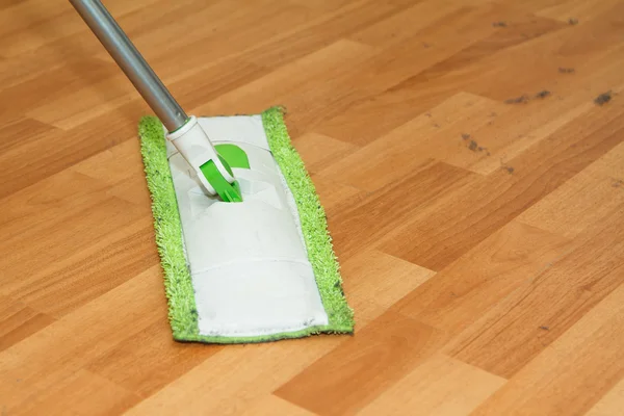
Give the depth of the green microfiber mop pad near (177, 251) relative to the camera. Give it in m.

Around 1.811 metres.

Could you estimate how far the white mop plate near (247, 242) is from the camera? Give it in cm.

Roughly 175.3 centimetres from the viewpoint.

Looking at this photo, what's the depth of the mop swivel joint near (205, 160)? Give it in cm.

184.1 centimetres, roughly.

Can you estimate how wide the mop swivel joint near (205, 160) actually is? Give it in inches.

I'd say 1.5 inches.

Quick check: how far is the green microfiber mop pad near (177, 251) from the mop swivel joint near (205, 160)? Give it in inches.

Best guess: 4.9 inches.

